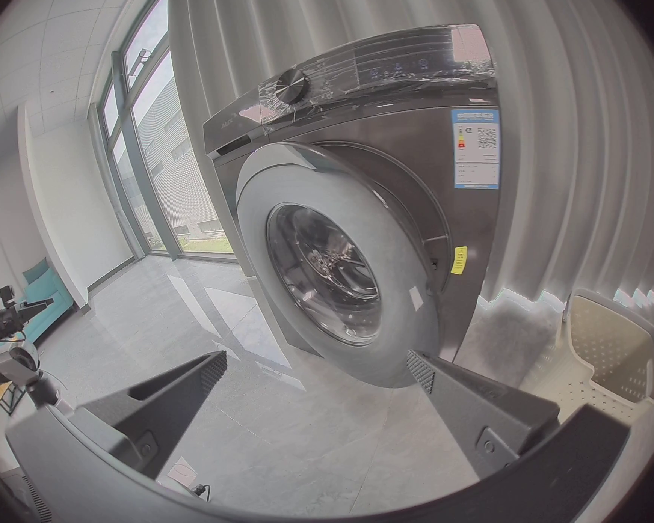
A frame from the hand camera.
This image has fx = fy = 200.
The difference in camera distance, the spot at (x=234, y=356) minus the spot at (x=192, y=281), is -70.7 cm.
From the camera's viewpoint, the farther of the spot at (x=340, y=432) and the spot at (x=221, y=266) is the spot at (x=221, y=266).
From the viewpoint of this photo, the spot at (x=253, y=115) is 29.7 cm away.
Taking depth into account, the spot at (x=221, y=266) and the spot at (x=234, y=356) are 108.3 cm apart.
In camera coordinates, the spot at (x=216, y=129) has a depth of 35.0 cm.
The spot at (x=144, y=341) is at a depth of 89.1 cm.
